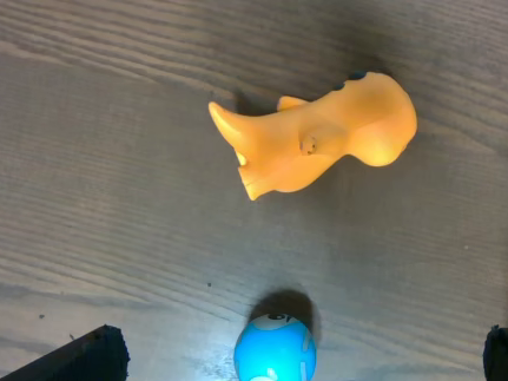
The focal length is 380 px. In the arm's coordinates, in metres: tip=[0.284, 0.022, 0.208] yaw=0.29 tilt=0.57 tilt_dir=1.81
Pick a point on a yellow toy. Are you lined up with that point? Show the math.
Yellow toy: at (357, 123)
Going straight down, the gripper lands at: (289, 285)
Offset right in the picture ≈ 0.044 m
Offset up in the picture ≈ 0.115 m
Picture right, in the arm's axes = (cos(yaw), sin(yaw)) = (cos(0.29), sin(0.29)) = (0.958, 0.286)
Picture up, in the arm's axes = (-sin(yaw), cos(yaw)) = (-0.286, 0.958)
Move = offset right * picture right + offset up * picture up = 0.044 * (0.958, 0.286) + 0.115 * (-0.286, 0.958) = (0.009, 0.123) m
Target = tip + move = (0.284, 0.022) + (0.009, 0.123) = (0.293, 0.145) m
Length of the move = sqrt(0.009^2 + 0.123^2) = 0.123 m
Lined up (within 0.02 m)? 0.123 >= 0.02, so no
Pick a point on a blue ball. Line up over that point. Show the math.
Blue ball: at (276, 348)
Going straight down, the gripper lands at: (289, 285)
Offset right in the picture ≈ -0.009 m
Offset up in the picture ≈ -0.037 m
Picture right, in the arm's axes = (cos(yaw), sin(yaw)) = (cos(0.29), sin(0.29)) = (0.958, 0.286)
Picture up, in the arm's axes = (-sin(yaw), cos(yaw)) = (-0.286, 0.958)
Move = offset right * picture right + offset up * picture up = -0.009 * (0.958, 0.286) + (-0.037) * (-0.286, 0.958) = (0.002, -0.038) m
Target = tip + move = (0.284, 0.022) + (0.002, -0.038) = (0.286, -0.016) m
Length of the move = sqrt(0.002^2 + (-0.038)^2) = 0.038 m
Lined up already (within 0.02 m)? 0.038 >= 0.02, so no
